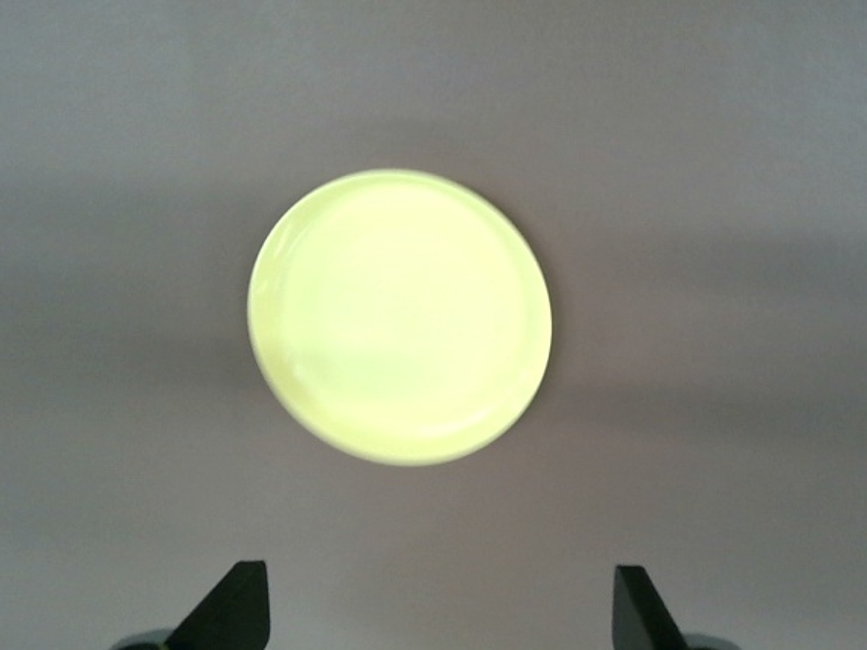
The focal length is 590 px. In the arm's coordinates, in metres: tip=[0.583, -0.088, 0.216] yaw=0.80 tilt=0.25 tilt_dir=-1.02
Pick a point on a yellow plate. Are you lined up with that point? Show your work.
Yellow plate: at (399, 302)
Going straight down, the gripper lands at: (486, 338)
Offset right in the picture ≈ -0.054 m
Offset up in the picture ≈ 0.023 m
Picture right, in the arm's axes = (cos(yaw), sin(yaw)) = (cos(0.80), sin(0.80)) = (0.697, 0.717)
Picture up, in the arm's axes = (-sin(yaw), cos(yaw)) = (-0.717, 0.697)
Move = offset right · picture right + offset up · picture up = -0.054 · (0.697, 0.717) + 0.023 · (-0.717, 0.697) = (-0.054, -0.023) m
New position = tip + move = (0.583, -0.088) + (-0.054, -0.023) = (0.529, -0.111) m
Length of the move = √((-0.054)² + (-0.023)²) = 0.059 m
Lined up (within 0.02 m)? 0.059 ≥ 0.02, so no
